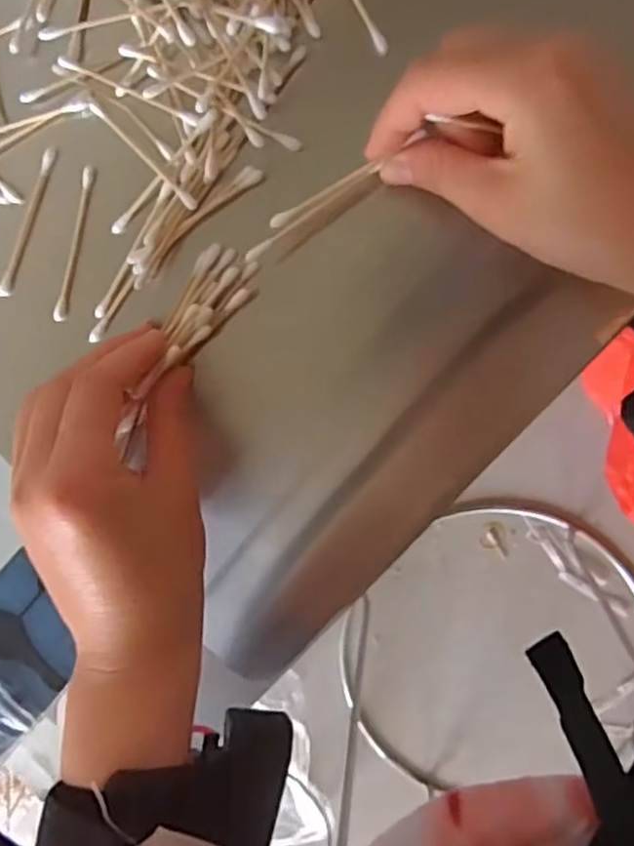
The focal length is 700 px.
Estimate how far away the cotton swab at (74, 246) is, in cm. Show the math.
Opposite edges: (91, 167), (58, 322)
Physical size ≈ 7.3 cm
Size in the image = √((91 - 58)² + (322 - 167)²) = 158 px
Depth = focal length × physical size / size in the image = 700 × 7.3 / 158 = 32.3 cm
